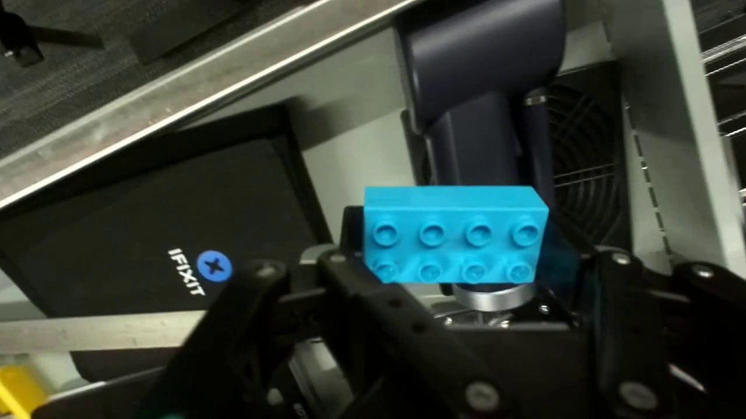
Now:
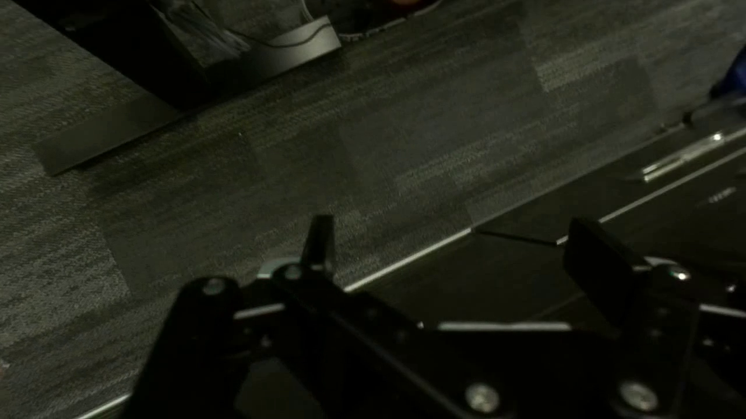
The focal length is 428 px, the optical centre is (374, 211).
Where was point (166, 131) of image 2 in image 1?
[232, 20]
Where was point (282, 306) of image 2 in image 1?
on the gripper
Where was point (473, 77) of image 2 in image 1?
out of view
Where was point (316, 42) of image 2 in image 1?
out of view
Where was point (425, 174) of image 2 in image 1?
hidden
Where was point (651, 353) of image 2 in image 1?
on the gripper
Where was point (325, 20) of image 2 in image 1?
out of view
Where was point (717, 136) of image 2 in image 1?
out of view
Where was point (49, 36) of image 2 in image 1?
out of view
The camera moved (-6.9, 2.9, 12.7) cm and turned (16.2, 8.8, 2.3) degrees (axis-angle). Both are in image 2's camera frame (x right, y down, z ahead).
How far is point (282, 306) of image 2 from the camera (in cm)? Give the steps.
In image 1: it moves with the camera, so can't triangulate
Estimated depth ≈ 10.8 cm
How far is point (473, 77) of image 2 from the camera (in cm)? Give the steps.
In image 1: out of view, so can't triangulate
Estimated depth ≈ 106.0 cm
